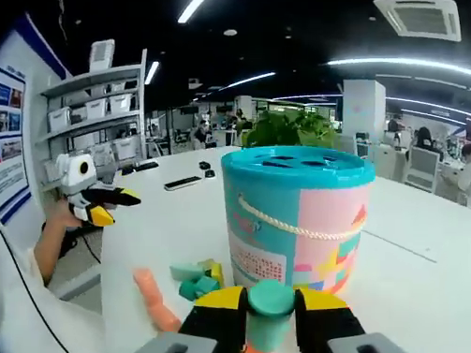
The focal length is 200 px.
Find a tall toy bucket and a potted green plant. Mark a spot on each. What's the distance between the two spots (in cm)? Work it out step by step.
Tall toy bucket: at (297, 200), depth ≈ 17.2 cm
Potted green plant: at (309, 128), depth ≈ 64.0 cm
Difference across the image ≈ 28.1 cm
Depth difference = 64.0 - 17.2 = 46.8 cm
Straight-line distance = sqrt(difference across the image^2 + depth difference^2) = sqrt(28.1^2 + 46.8^2) = 54.6 cm
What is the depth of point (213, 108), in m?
5.948
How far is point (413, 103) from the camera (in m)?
4.250
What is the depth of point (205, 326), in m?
0.065
